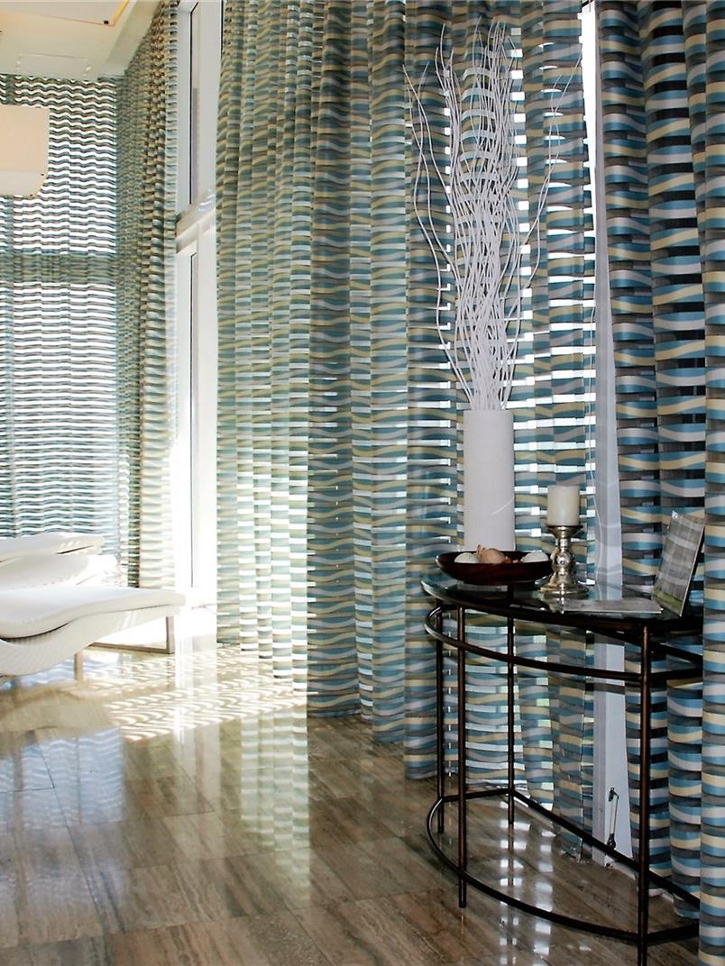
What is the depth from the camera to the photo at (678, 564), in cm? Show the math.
Edge pixels: (691, 512), (667, 610)
Real size across the view ≈ 24.1 cm
Apparent size = √((691 - 667)² + (610 - 512)²) = 101 px
Focal length ≈ 1080 px
Depth = focal length × real size / apparent size = 1080 × 24.1 / 101 = 257.7 cm
